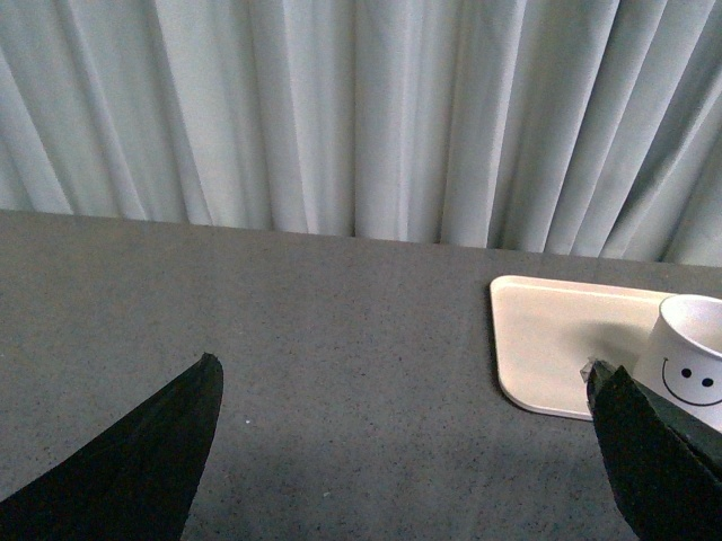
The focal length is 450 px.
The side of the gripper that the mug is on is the right.
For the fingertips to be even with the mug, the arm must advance 20.1cm.
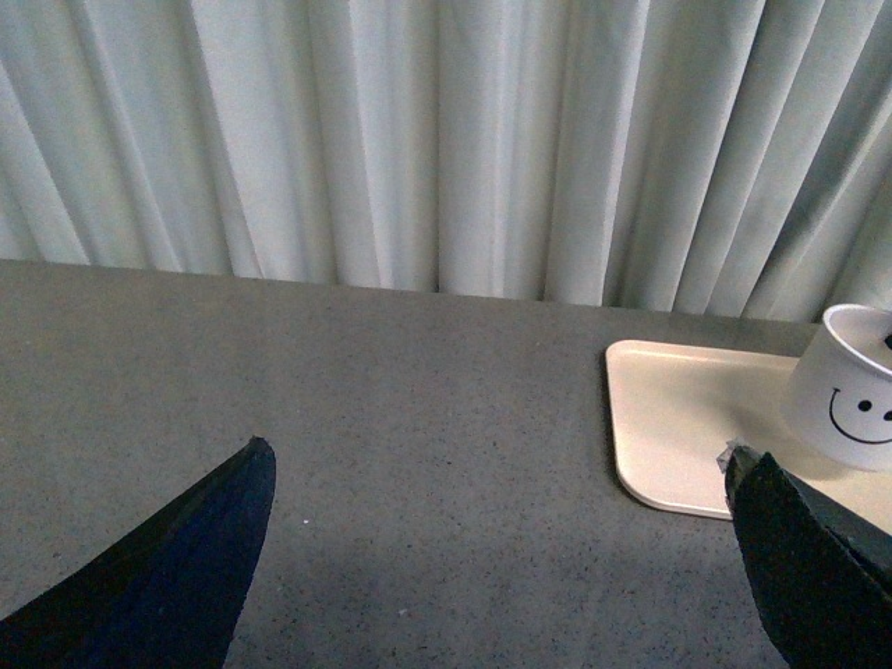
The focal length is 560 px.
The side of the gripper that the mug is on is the right.
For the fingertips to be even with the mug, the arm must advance 22.2cm.
